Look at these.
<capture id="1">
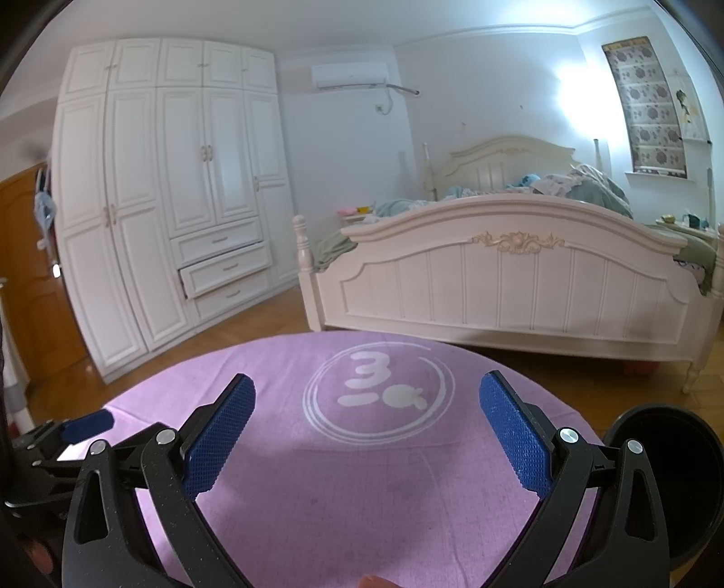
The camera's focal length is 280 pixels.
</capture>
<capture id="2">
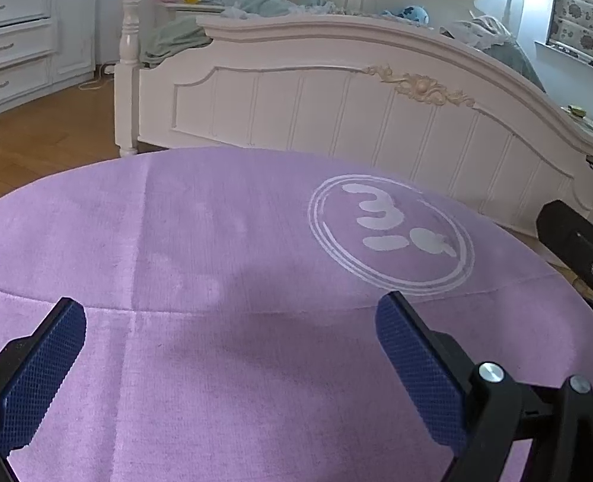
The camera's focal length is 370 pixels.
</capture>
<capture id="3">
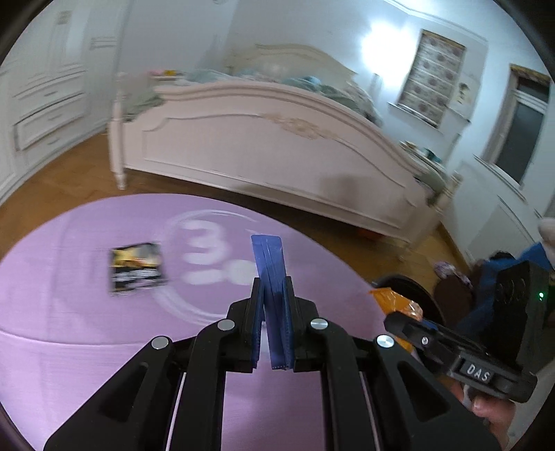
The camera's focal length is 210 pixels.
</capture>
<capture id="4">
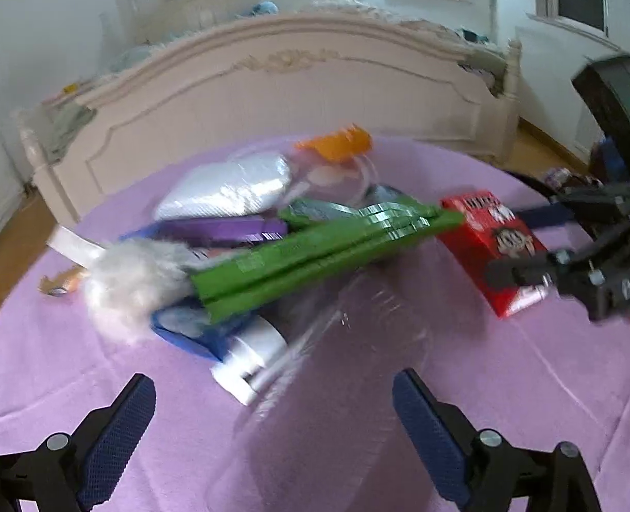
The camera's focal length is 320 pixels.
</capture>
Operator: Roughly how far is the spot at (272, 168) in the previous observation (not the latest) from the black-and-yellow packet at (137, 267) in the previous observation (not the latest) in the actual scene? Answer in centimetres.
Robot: About 87 cm apart.
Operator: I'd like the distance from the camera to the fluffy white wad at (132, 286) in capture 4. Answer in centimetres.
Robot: The camera is 14 cm from the fluffy white wad at (132, 286) in capture 4.
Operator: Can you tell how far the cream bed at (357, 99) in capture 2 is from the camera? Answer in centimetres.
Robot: Depth: 99 cm.
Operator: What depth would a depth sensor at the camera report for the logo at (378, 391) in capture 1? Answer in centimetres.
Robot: It's roughly 26 cm from the lens.
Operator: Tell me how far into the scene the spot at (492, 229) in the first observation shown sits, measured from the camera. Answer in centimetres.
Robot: Roughly 85 cm from the viewpoint.
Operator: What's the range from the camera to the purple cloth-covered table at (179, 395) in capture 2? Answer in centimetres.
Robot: The camera is 16 cm from the purple cloth-covered table at (179, 395) in capture 2.
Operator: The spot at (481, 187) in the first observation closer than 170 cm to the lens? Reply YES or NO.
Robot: NO.
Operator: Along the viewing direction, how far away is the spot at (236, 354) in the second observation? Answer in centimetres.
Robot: The depth is 19 cm.
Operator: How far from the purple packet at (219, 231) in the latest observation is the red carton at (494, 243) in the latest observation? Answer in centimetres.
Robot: Close to 18 cm.
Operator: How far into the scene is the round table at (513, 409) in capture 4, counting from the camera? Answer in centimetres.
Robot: Close to 13 cm.
